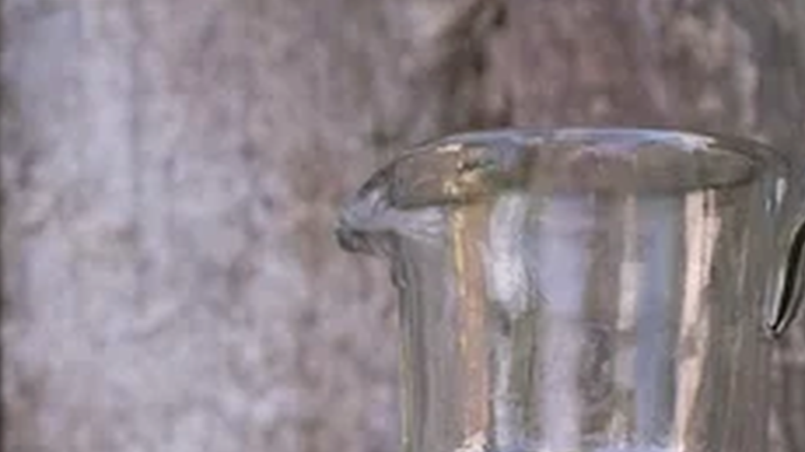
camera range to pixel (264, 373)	0.829 m
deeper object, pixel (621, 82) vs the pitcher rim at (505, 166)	Pixel (621, 82)
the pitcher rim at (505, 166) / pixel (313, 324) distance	0.232 m
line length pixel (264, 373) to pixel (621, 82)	0.105 m
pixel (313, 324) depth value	0.828 m
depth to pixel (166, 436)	0.831 m
